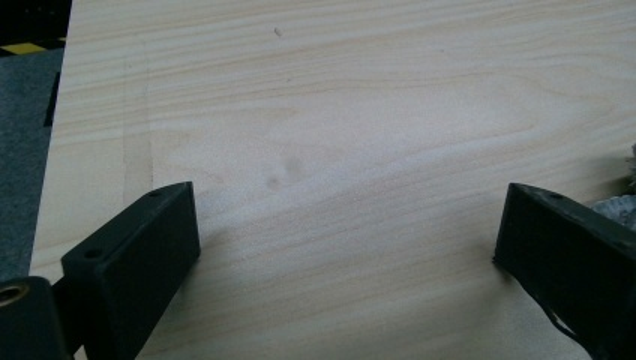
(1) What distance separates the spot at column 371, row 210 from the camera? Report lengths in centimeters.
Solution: It's 10.4 cm away.
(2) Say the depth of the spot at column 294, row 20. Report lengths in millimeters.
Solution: It's 146 mm away.
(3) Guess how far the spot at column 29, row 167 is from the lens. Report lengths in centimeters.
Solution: I'd say 69.6 cm.
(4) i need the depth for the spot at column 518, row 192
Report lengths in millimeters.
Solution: I'd say 78 mm.
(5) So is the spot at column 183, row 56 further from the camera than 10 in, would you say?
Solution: No.
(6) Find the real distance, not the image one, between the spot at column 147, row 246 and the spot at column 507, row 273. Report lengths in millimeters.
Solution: Around 95 mm.
